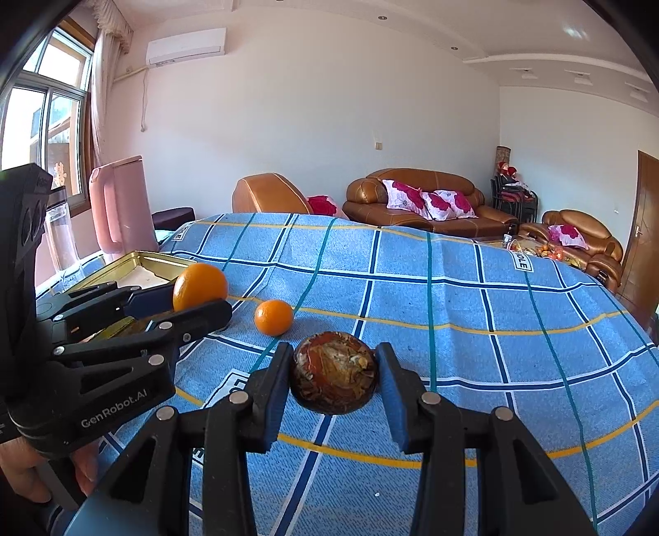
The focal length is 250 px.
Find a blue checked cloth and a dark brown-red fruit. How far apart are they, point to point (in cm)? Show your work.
Blue checked cloth: at (540, 343), depth ≈ 21.1 cm
Dark brown-red fruit: at (333, 367), depth ≈ 10.0 cm
Gap across the image ≈ 24.1 cm
Depth gap = 21.1 - 10.0 = 11.1 cm
Total distance = sqrt(gap across the image^2 + depth gap^2) = sqrt(24.1^2 + 11.1^2) = 26.5 cm
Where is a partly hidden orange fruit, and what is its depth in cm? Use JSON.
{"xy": [200, 283], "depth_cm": 14.0}
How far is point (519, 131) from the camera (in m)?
2.697
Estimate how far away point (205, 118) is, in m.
1.808
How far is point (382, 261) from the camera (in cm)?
34.0
